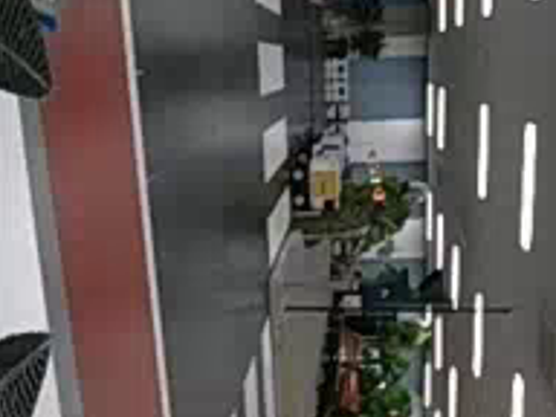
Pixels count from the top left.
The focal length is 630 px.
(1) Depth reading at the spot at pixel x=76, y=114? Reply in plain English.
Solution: 8.1 feet.
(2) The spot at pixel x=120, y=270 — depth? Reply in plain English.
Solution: The camera is 9.4 feet from the spot at pixel x=120, y=270.
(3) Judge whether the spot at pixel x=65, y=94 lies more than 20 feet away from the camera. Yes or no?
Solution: no
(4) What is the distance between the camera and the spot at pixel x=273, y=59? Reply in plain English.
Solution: The depth is 24.8 feet.
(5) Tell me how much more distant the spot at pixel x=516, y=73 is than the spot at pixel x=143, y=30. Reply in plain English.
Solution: It's 11.8 feet farther away.
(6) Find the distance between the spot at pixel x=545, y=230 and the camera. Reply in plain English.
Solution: The depth is 18.8 feet.
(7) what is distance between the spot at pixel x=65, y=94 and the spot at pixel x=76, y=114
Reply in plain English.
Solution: About 0.4 feet, straight-line.
